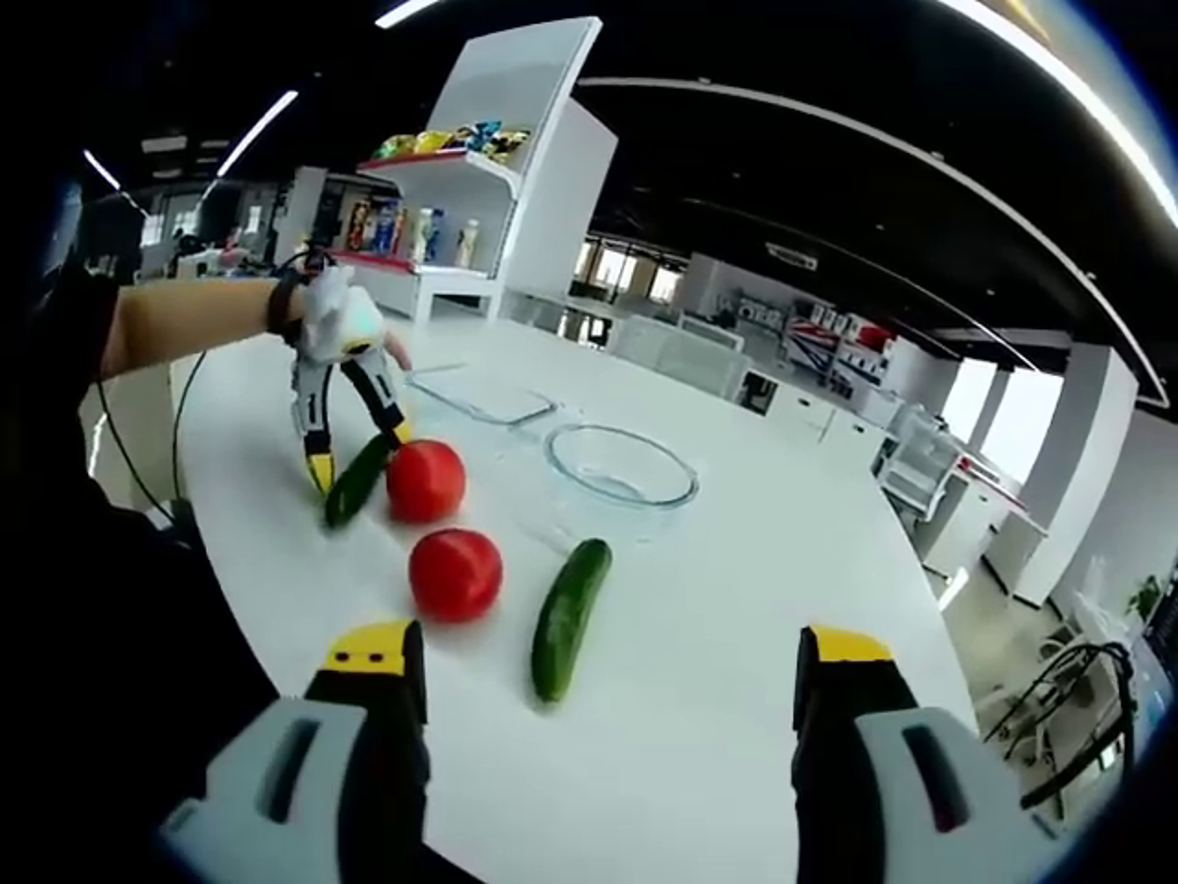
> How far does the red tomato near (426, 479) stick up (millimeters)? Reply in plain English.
I'd say 63 millimetres.
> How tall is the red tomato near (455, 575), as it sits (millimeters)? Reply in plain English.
I'd say 56 millimetres.
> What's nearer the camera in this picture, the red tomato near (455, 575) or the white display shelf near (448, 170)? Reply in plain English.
The red tomato is the nearer one.
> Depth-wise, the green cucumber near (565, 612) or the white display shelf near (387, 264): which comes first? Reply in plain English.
It's the green cucumber.
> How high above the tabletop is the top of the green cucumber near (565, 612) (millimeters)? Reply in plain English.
Its top is 30 millimetres up.
